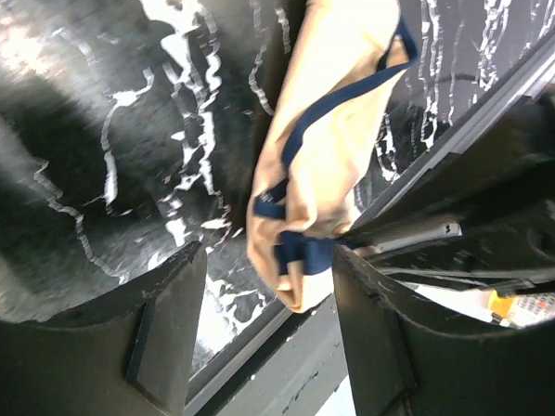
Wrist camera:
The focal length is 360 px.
What's the camera depth reading for the spot at (107, 407)? About 6.6 cm.
Estimate the camera's range to the spot at (316, 29). About 16.6 cm.
Give me the depth of the spot at (264, 341). About 24.8 cm.
Tell me if the spot at (301, 182) is nearer to the camera than 11 cm. No.
Can you measure the spot at (316, 29) to the spot at (301, 182)? About 7.1 cm.
